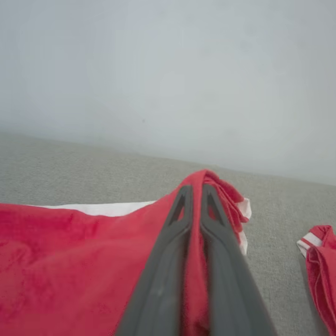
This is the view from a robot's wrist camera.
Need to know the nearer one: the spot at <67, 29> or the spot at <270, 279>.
the spot at <270, 279>
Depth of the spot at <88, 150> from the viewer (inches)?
16.2 inches
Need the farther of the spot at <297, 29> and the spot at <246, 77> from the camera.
the spot at <246, 77>
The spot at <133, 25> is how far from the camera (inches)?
16.8 inches
